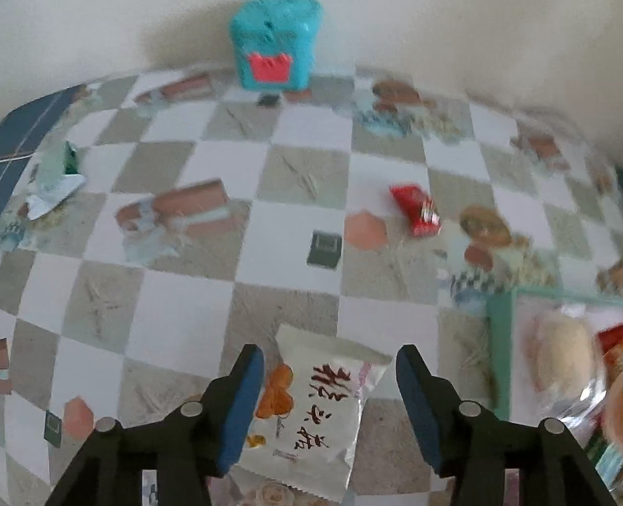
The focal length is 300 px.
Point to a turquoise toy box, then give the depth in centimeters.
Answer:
(275, 50), 22.6 centimeters

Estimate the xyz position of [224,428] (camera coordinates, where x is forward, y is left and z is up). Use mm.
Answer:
(69, 24, -46)

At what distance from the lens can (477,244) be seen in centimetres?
20.7

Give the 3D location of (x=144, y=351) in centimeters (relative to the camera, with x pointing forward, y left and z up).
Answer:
(16.2, 10.6, -6.0)

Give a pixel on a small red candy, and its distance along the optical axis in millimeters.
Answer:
(415, 210), 198 millimeters

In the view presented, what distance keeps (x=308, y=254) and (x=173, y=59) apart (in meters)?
0.329

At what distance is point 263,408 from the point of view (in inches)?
5.52

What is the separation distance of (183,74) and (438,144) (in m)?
0.295

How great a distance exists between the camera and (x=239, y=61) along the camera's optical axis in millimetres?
244

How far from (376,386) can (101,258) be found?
0.212m

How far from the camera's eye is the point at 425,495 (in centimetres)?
12.8

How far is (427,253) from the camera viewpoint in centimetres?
20.1

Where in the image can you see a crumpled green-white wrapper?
(53, 182)

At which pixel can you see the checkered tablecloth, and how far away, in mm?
(181, 281), 184 mm

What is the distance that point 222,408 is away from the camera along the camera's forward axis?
0.248ft

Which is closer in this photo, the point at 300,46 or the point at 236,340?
the point at 236,340

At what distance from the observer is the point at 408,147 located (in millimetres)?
248

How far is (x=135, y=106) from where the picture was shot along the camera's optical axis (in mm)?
269

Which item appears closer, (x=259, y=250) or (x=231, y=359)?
(x=231, y=359)

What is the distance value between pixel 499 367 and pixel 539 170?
0.780ft

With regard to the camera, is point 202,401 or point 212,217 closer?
point 202,401
